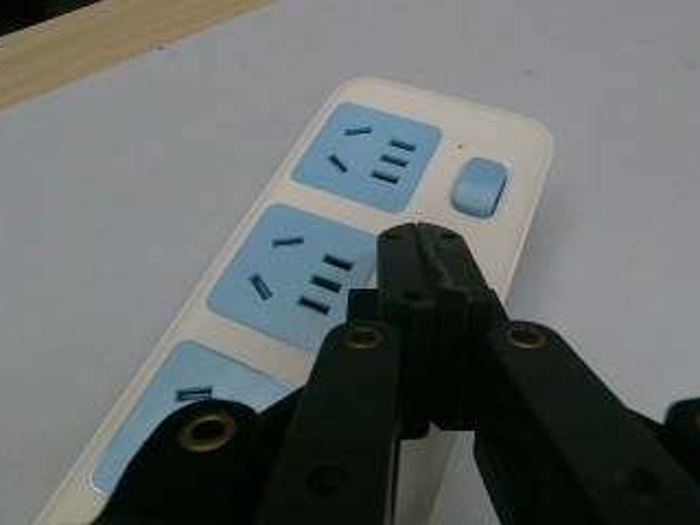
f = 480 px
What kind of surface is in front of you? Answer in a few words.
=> A plain, pale grey surface.
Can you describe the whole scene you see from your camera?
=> A cream power strip with light blue socket panels and a blue switch lies on a plain, pale grey surface. My black gripper, with brass-coloured rings at its joints, is in the foreground with its fingers together, covering part of the strip. A strip of light wood-coloured material shows in the top left corner.
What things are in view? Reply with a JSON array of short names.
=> ["cream power strip", "blue socket panels", "blue switch", "black gripper", "light wood-coloured strip"]
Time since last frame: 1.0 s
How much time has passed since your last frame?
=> 1.0 s has passed since my last frame.
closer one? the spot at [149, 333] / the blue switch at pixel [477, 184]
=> the blue switch at pixel [477, 184]
